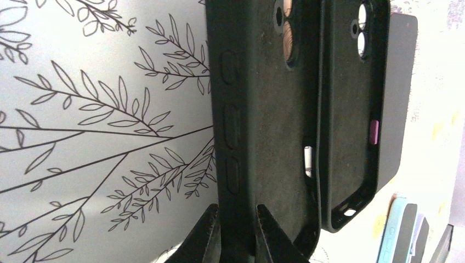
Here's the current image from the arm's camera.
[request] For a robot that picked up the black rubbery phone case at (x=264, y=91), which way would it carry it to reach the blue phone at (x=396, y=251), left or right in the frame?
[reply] Right.
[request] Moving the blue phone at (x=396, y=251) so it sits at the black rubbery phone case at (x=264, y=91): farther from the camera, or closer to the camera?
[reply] Closer.
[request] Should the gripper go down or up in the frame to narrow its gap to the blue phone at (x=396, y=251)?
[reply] Down.
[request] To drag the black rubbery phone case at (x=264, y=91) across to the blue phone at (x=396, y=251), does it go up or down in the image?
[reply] Down.
